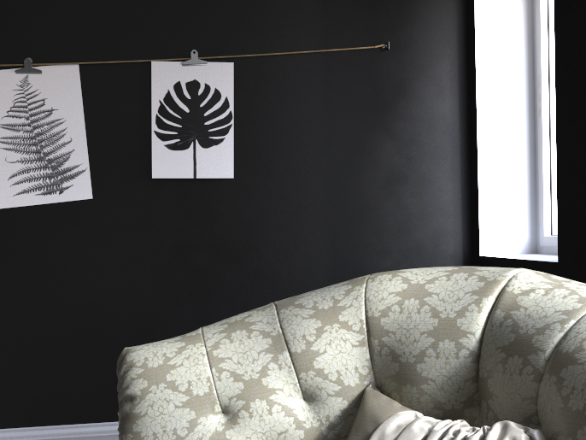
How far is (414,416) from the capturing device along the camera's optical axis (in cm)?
176

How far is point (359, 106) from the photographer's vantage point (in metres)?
3.89

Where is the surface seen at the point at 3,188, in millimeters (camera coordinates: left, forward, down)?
(1398, 3646, -153)

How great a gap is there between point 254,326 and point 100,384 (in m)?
1.91

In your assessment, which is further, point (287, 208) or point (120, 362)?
point (287, 208)

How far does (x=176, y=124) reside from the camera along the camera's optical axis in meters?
3.75

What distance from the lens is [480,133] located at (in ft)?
12.7

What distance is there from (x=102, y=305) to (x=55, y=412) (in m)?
0.58

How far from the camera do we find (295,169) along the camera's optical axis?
3.84 meters

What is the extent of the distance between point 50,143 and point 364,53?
1616 millimetres

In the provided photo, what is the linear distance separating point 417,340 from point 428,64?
2355 millimetres

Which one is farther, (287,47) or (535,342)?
(287,47)

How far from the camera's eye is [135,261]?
3.73m

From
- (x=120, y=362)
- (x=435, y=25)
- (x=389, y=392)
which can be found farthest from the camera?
(x=435, y=25)

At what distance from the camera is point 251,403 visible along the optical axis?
1930 millimetres

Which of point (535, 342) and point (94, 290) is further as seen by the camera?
point (94, 290)

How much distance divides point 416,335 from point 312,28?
234cm

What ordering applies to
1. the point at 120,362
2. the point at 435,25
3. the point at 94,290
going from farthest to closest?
1. the point at 435,25
2. the point at 94,290
3. the point at 120,362

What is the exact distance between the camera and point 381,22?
3.91 m

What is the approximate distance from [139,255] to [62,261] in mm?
373

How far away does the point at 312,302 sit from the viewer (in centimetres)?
208

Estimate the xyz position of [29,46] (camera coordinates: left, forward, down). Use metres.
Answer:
(1.27, 3.68, -0.83)

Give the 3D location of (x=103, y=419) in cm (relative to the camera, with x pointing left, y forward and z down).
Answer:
(94, 369, 99)
